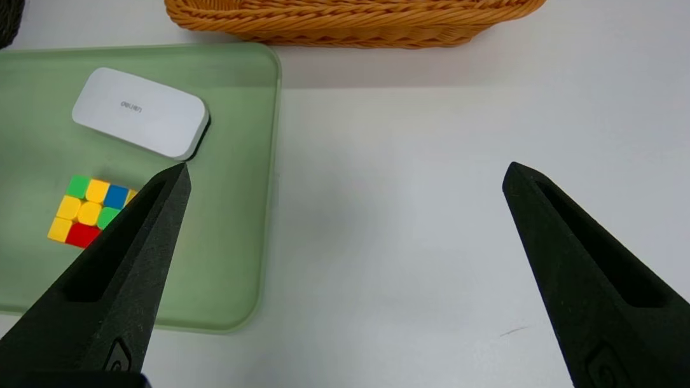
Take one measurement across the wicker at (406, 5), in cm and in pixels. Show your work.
Actual size ≈ 28.3 cm
Edges: (166, 5), (541, 5)
Size in pixels = 541 − 166 = 375 px
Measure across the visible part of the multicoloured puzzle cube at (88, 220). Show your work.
Actual size ≈ 5.5 cm
Edges: (78, 246), (105, 181)
Size in pixels = √((105 − 78)² + (246 − 181)²) = 70 px
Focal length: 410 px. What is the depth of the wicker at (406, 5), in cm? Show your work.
Depth = focal length × actual size ÷ size in pixels = 410 × 28.3 ÷ 375 = 30.9 cm
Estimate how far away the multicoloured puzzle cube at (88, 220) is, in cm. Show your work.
Depth = focal length × actual size ÷ size in pixels = 410 × 5.5 ÷ 70 = 32.2 cm
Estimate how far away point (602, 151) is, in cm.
33.6
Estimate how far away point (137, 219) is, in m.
0.10
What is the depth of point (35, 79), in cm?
44.0
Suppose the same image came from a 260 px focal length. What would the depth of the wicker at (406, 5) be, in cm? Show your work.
Depth = focal length × actual size ÷ size in pixels = 260 × 28.3 ÷ 375 = 19.6 cm
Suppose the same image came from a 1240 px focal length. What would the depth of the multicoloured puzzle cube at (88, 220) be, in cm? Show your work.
Depth = focal length × actual size ÷ size in pixels = 1240 × 5.5 ÷ 70 = 97.4 cm
